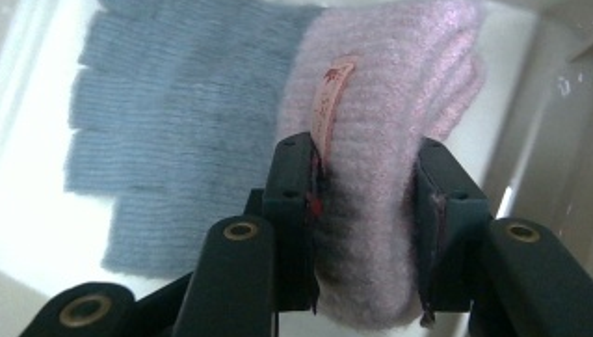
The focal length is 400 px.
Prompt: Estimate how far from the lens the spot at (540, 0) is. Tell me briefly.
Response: 0.138m from the camera.

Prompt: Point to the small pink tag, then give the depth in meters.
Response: (335, 99), 0.099m

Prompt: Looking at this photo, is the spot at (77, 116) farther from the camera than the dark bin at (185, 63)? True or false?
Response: This photo doesn't show any dark bin.

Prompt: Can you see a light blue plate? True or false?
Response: false

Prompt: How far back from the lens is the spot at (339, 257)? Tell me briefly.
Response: Maybe 0.091m.

